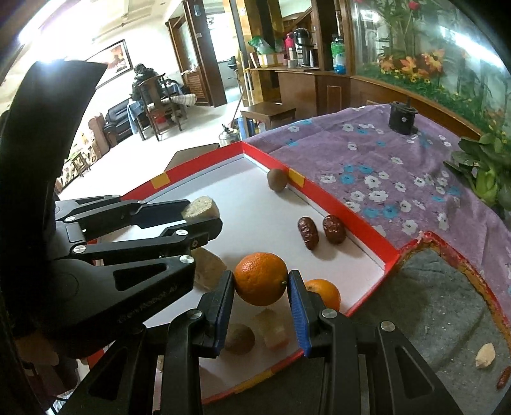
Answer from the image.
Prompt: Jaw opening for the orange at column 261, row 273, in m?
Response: 0.030 metres

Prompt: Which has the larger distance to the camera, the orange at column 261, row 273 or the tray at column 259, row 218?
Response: the tray

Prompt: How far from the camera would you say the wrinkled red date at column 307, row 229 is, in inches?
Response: 6.6 inches

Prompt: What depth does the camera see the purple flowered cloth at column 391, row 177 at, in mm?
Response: 221 millimetres

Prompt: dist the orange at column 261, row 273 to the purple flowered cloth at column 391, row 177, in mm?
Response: 235 millimetres

